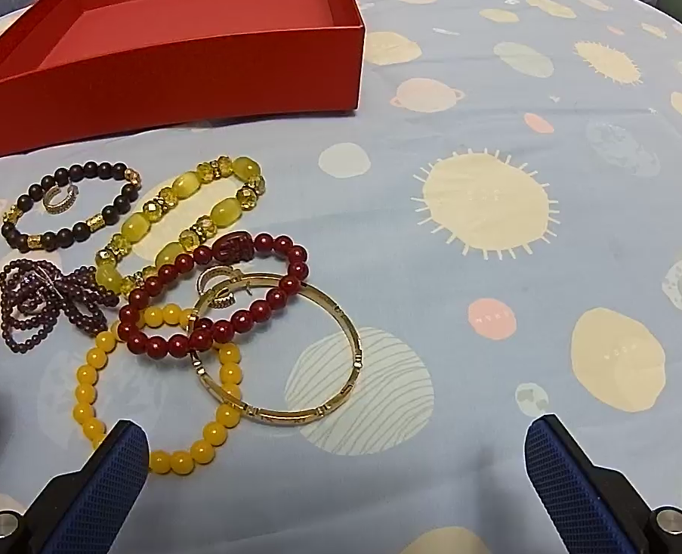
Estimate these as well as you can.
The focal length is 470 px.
The camera is separated from the spot at (x=216, y=233) by 19 centimeters.
The picture puts the spot at (x=393, y=493) at a depth of 13 centimeters.
The spot at (x=286, y=190) lies at roughly 21 centimeters from the camera.
From the lens, the spot at (x=633, y=304) is about 17 centimeters away.
